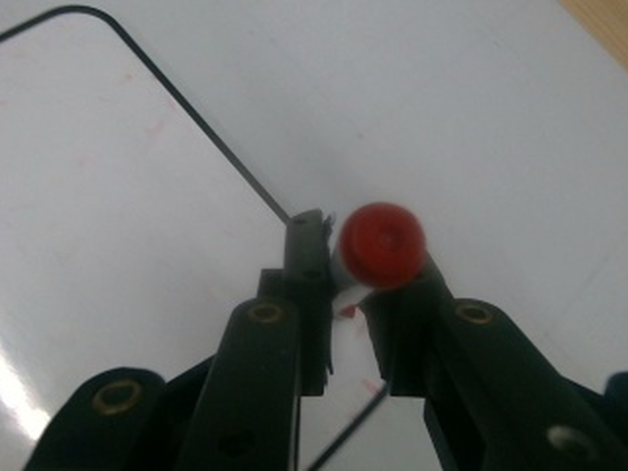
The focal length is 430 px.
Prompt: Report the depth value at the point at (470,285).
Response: 0.187 m

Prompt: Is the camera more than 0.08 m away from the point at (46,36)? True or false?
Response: true

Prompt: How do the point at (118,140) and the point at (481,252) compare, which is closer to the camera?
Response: the point at (118,140)

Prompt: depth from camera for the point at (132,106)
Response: 0.171 m

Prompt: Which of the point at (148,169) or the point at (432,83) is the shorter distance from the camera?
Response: the point at (148,169)

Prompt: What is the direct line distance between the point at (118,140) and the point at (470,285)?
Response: 0.158 m

